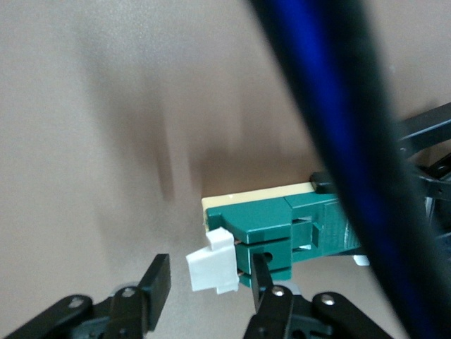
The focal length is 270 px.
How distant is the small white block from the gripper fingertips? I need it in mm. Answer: Approx. 17 mm.
